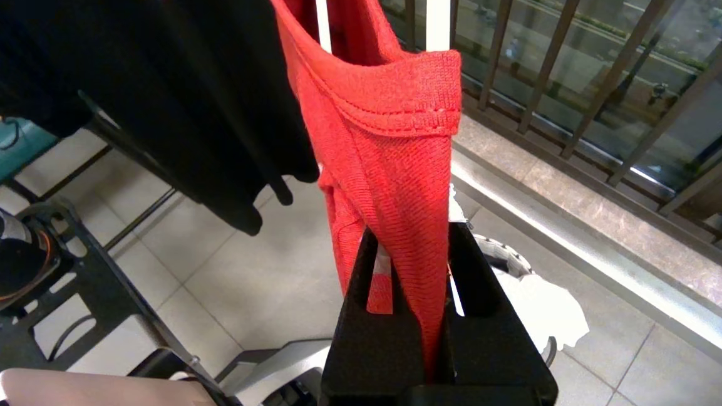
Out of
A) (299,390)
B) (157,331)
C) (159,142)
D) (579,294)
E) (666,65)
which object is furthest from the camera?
(579,294)

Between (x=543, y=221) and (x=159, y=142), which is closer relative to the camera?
(x=159, y=142)

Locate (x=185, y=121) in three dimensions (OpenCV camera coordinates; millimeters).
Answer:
(-254, -117, 596)

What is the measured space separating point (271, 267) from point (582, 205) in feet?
3.118

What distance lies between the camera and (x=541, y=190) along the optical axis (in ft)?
3.433

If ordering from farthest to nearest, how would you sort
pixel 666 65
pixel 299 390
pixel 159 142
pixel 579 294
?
pixel 579 294, pixel 299 390, pixel 666 65, pixel 159 142

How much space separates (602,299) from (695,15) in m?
0.796

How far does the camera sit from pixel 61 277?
502 millimetres

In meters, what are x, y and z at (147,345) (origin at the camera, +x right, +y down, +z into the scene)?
(-0.228, 0.153, 0.440)

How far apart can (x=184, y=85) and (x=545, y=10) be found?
72.3 cm

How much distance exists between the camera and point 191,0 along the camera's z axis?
0.502m

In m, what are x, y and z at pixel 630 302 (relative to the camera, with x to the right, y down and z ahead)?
(0.783, 0.290, 1.133)

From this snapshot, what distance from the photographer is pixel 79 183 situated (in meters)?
1.630

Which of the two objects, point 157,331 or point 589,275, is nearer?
point 157,331

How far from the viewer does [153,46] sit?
0.515 meters

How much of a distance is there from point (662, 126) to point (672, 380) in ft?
2.350

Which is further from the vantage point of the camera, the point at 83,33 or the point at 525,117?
the point at 525,117

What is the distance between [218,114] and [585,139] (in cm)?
86.0

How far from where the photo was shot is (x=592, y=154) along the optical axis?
995 millimetres

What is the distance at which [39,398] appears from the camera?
0.229 m

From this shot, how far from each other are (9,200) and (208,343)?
0.885m

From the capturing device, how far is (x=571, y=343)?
817 mm

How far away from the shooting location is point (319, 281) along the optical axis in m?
1.305
